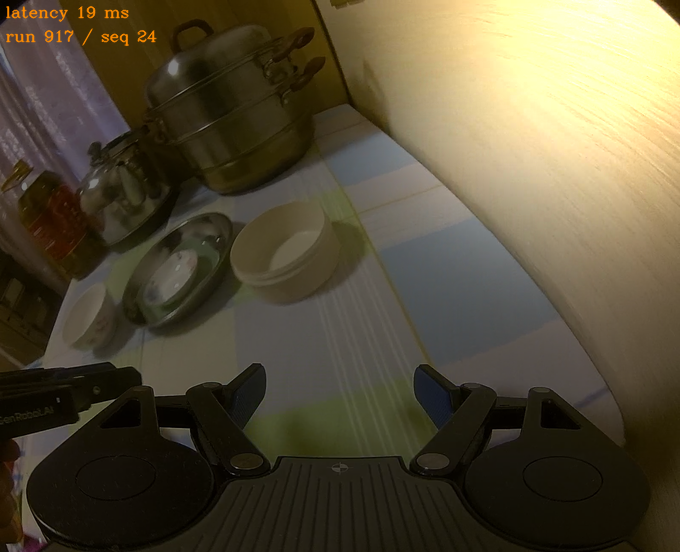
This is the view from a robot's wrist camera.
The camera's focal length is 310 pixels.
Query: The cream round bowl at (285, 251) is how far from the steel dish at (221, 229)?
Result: 111 mm
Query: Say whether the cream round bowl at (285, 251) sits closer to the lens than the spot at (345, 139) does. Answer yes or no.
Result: yes
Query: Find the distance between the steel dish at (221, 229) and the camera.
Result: 428 mm
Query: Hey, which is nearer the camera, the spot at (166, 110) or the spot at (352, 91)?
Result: the spot at (166, 110)
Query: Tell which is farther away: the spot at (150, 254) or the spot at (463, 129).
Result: the spot at (150, 254)
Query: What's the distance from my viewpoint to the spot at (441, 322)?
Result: 267 mm
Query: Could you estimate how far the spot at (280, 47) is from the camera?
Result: 390 mm
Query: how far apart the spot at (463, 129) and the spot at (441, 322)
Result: 197 mm
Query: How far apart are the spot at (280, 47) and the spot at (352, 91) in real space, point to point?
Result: 273 mm
